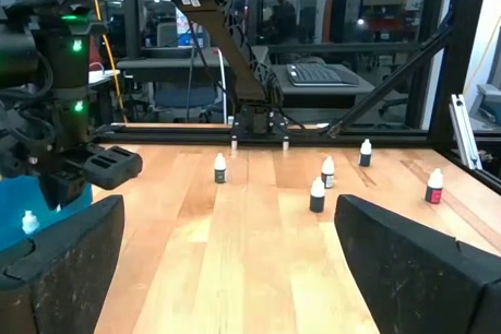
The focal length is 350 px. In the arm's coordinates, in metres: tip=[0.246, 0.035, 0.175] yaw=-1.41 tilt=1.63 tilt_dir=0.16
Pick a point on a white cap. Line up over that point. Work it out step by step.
White cap: pixel (319, 185)
Going straight down, the gripper lands: below the image
Error right in the image ≈ 0.150 m
Error up in the image ≈ 0.363 m
Image right, in the arm's axes = (cos(yaw), sin(yaw)) = (cos(-1.41), sin(-1.41)) = (0.160, -0.987)
Image up, in the arm's axes = (-sin(yaw), cos(yaw)) = (0.987, 0.160)
Move = error right · image right + error up · image up = 0.150 · (0.160, -0.987) + 0.363 · (0.987, 0.160) = (0.382, -0.090) m
New position = tip + move = (0.246, 0.035) + (0.382, -0.090) = (0.628, -0.055) m
Distance to move = √(0.382² + (-0.090)²) = 0.392 m
Already lined up (within 0.02 m)? 0.392 ≥ 0.02, so no
